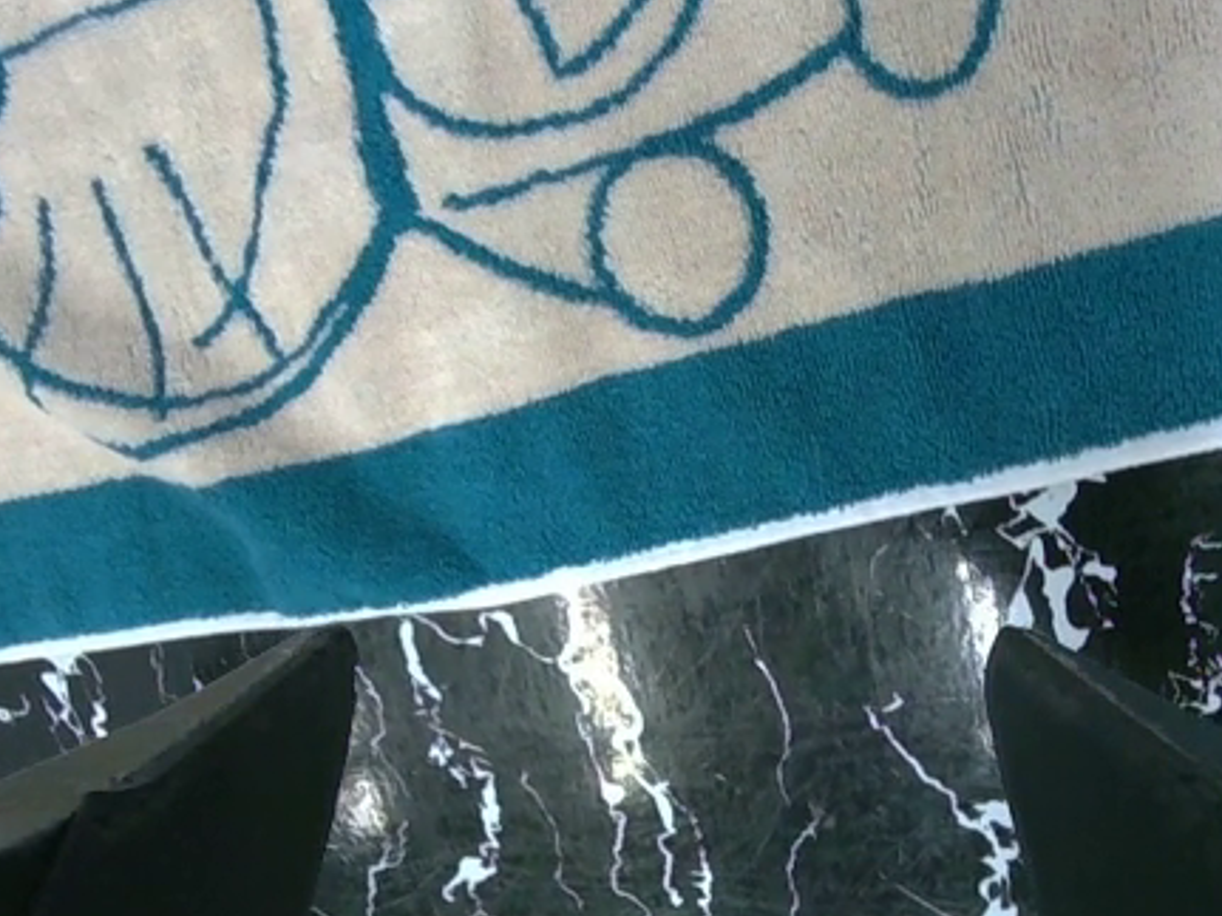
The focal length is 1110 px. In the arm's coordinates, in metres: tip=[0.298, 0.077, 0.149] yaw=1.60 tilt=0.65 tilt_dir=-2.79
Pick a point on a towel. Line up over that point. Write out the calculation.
Towel: pixel (301, 216)
Going straight down, the gripper lands at: (800, 454)
Offset right in the picture ≈ -0.130 m
Offset up in the picture ≈ 0.058 m
Picture right, in the arm's axes = (cos(yaw), sin(yaw)) = (cos(1.60), sin(1.60)) = (-0.029, 1.000)
Picture up, in the arm's axes = (-sin(yaw), cos(yaw)) = (-1.000, -0.029)
Move = offset right × picture right + offset up × picture up = -0.130 × (-0.029, 1.000) + 0.058 × (-1.000, -0.029) = (-0.054, -0.132) m
New position = tip + move = (0.298, 0.077) + (-0.054, -0.132) = (0.244, -0.055) m
Length of the move = √((-0.054)² + (-0.132)²) = 0.143 m
Lined up before the move (within 0.02 m)? 0.143 ≥ 0.02, so no
